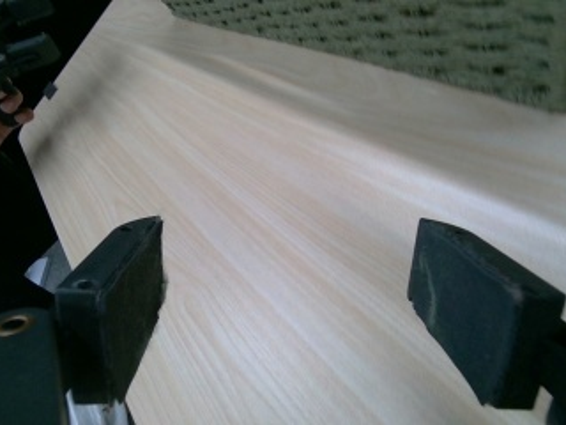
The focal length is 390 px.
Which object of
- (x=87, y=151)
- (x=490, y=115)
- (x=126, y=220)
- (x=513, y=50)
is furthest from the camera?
(x=87, y=151)

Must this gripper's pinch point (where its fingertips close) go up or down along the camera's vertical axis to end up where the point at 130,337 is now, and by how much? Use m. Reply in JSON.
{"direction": "down", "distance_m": 0.019}

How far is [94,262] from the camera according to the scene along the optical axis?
7.3 centimetres

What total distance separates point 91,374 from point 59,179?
1.348 feet

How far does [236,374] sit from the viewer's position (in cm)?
19.6

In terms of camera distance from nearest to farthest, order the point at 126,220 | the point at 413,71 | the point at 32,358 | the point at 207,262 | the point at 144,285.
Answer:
the point at 32,358 < the point at 144,285 < the point at 413,71 < the point at 207,262 < the point at 126,220

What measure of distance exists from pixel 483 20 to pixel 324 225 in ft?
0.358

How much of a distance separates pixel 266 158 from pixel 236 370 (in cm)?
12.7

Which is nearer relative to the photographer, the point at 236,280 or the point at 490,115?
the point at 490,115

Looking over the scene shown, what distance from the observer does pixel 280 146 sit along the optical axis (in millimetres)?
244

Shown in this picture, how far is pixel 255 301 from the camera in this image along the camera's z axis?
0.207 m

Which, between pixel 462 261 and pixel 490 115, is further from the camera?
pixel 490 115

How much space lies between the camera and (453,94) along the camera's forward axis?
194 mm

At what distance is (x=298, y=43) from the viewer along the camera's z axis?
0.883ft

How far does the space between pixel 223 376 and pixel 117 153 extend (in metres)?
0.249

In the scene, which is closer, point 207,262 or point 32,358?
point 32,358

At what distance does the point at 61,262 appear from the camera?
1746mm

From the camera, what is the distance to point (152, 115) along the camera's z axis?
34.9 cm

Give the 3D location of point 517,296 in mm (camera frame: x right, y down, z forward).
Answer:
(40, 14, 69)

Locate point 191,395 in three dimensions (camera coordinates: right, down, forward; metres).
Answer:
(-0.050, 0.099, 0.204)

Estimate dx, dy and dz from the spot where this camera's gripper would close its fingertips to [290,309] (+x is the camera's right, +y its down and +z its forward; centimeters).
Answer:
(0.5, 4.2, 8.2)

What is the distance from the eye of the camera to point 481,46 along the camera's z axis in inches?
6.33

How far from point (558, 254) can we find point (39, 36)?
43.5 centimetres

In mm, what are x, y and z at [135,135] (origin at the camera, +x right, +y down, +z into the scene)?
(-140, -73, 353)

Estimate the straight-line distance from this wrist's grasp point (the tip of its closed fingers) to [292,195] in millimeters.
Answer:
111

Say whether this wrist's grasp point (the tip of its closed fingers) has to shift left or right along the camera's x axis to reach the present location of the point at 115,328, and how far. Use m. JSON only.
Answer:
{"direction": "left", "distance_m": 0.029}

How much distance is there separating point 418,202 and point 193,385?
15.0 cm
